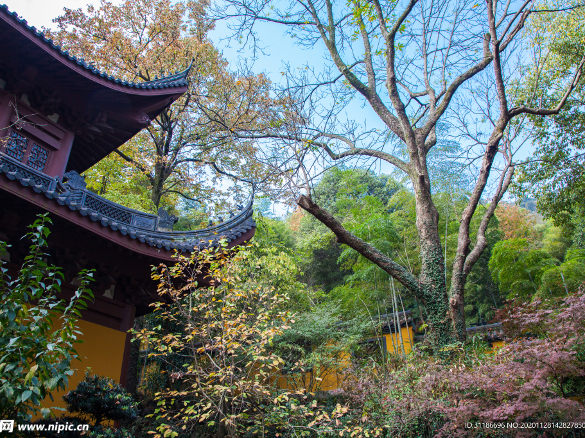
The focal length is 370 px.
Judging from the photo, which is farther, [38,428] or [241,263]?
[241,263]

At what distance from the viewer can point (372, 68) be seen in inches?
318

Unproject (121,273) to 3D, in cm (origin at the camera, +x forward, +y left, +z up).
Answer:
(529, 248, -79)

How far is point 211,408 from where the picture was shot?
17.2ft

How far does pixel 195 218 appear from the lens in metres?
13.5

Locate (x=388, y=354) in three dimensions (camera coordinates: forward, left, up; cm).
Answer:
(671, -171, -244)

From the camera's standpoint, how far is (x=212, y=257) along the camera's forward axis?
15.6ft

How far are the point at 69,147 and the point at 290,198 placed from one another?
13.0 ft

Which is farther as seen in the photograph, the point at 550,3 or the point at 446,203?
the point at 446,203

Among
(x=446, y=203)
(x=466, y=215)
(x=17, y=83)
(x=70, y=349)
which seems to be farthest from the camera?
(x=446, y=203)

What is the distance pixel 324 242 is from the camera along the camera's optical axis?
48.1ft

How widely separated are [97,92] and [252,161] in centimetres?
447

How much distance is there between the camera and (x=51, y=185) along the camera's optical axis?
14.8 ft

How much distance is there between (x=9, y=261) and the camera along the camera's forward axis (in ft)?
14.4

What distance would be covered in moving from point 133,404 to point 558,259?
16400mm

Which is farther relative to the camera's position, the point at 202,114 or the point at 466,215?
the point at 202,114

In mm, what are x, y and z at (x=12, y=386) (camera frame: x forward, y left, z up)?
(2293, 1769, -1058)

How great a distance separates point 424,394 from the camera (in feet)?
15.2

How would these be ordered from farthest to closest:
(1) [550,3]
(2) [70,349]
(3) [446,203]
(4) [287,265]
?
(3) [446,203], (1) [550,3], (4) [287,265], (2) [70,349]

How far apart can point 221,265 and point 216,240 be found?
604 mm

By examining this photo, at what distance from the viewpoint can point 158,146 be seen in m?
10.8

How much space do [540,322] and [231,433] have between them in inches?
157

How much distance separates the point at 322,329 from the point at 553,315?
139 inches
